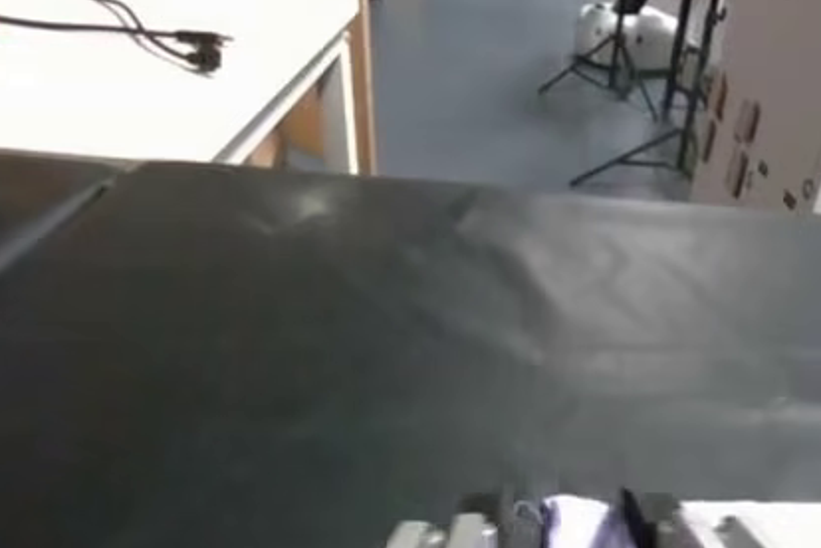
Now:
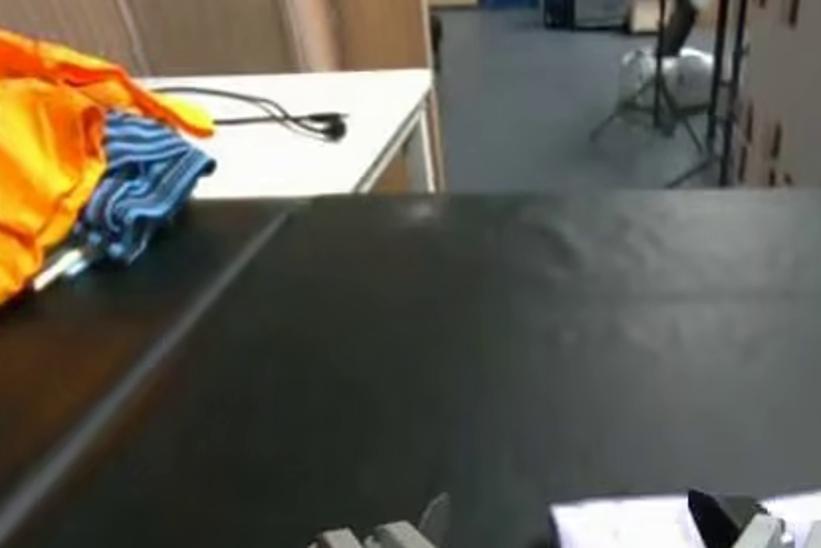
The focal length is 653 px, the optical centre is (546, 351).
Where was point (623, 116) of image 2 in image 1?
[577, 71]
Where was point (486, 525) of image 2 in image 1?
out of view
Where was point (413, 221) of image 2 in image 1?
[296, 219]
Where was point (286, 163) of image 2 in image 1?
[132, 97]
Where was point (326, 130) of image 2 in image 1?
[193, 56]
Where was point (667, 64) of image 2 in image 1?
[628, 22]
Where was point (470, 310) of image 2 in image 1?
[371, 412]
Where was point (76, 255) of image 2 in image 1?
out of view
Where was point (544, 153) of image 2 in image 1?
[489, 105]
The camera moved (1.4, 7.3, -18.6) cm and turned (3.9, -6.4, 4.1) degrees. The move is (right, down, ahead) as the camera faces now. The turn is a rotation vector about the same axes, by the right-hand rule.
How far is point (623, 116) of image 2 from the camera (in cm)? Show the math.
In image 1: (577, 71)
Lens distortion: small
Without the rotation = (577, 71) rotated by (-3.9, 6.4, -4.1) degrees = (631, 116)
Parallax in x = 631 - 623 = 8 px, too small to triangulate
Depth ≈ 353.4 cm
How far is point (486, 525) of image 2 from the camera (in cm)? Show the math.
In image 1: out of view, so can't triangulate
Depth ≈ 29.6 cm
